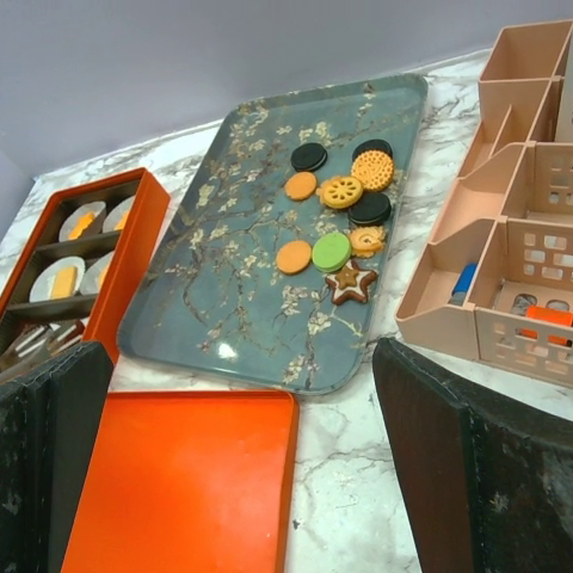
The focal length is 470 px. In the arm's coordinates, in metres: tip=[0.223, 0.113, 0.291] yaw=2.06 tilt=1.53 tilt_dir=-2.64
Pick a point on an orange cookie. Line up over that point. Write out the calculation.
Orange cookie: pixel (294, 257)
Spot straight below the gripper: (403, 521)
Error right in the picture ≈ -0.063 m
Error up in the picture ≈ 0.274 m
Picture right, in the arm's axes = (cos(yaw), sin(yaw)) = (cos(2.06), sin(2.06)) = (-0.470, 0.883)
Picture up, in the arm's axes = (-sin(yaw), cos(yaw)) = (-0.883, -0.470)
Move = error right · picture right + error up · picture up = -0.063 · (-0.470, 0.883) + 0.274 · (-0.883, -0.470) = (-0.212, -0.184) m
Goal = tip + move = (0.223, 0.113) + (-0.212, -0.184) = (0.011, -0.071) m
Distance to move = √((-0.212)² + (-0.184)²) = 0.281 m
Lined up already (within 0.02 m)? 0.281 ≥ 0.02, so no
